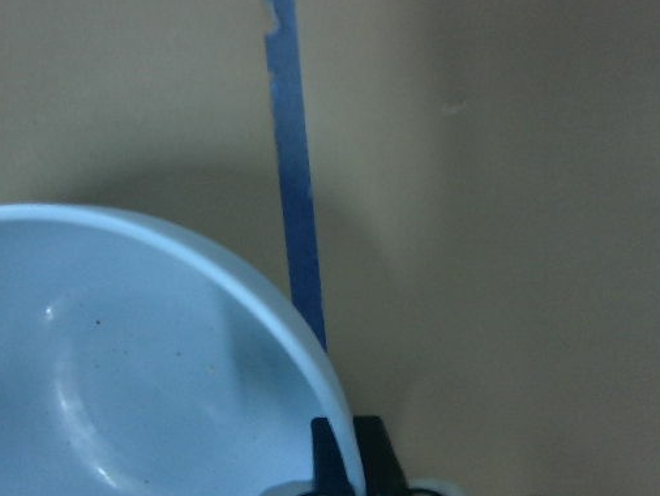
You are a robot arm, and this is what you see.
farther from lens, the point at column 185, row 469 or the point at column 324, row 7 ... the point at column 185, row 469
distance the point at column 22, row 475 to the point at column 338, row 133 ... 14.0 cm
real distance the point at column 185, row 469 to the point at column 493, row 393 ... 10.0 cm
